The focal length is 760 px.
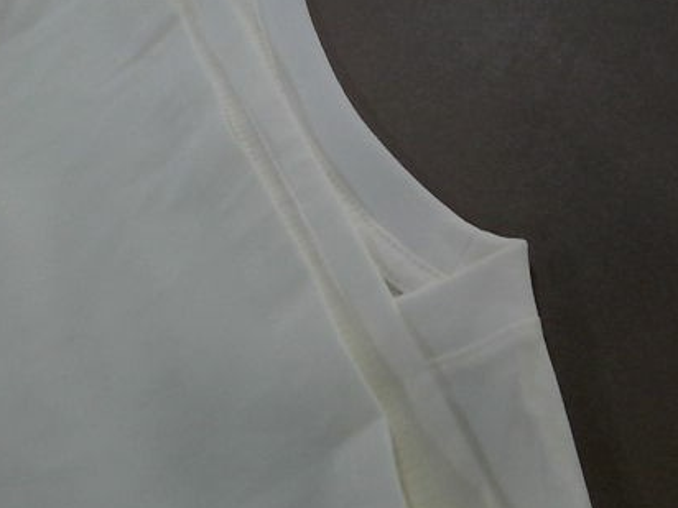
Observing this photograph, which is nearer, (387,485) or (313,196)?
(387,485)

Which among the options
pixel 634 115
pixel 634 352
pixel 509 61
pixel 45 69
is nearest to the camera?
pixel 634 352

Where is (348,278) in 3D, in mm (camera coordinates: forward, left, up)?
(225, -3, -7)

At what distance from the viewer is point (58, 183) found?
0.279 metres

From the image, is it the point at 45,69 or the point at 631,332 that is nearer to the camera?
the point at 631,332

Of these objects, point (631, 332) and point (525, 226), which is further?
point (525, 226)

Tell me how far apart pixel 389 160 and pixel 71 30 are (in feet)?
0.490

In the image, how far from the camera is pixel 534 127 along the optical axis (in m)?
0.223

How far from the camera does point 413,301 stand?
215 mm

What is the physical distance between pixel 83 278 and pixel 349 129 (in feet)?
0.332

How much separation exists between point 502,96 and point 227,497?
0.142m

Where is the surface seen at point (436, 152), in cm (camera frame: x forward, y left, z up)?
(23.2, -3.0, 3.1)

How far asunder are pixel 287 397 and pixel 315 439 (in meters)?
0.015

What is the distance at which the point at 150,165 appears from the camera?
26.6cm

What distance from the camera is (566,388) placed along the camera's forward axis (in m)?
0.195

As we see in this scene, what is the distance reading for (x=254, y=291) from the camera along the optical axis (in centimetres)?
23.5

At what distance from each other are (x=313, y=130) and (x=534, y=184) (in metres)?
0.076

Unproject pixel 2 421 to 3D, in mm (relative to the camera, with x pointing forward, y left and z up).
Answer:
(252, 105, -53)

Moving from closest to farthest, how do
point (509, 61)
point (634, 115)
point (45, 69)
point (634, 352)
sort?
1. point (634, 352)
2. point (634, 115)
3. point (509, 61)
4. point (45, 69)

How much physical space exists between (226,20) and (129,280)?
100 millimetres

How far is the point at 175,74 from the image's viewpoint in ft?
0.908

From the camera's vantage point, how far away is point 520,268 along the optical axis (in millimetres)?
206

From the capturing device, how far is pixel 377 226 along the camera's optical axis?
0.229 m
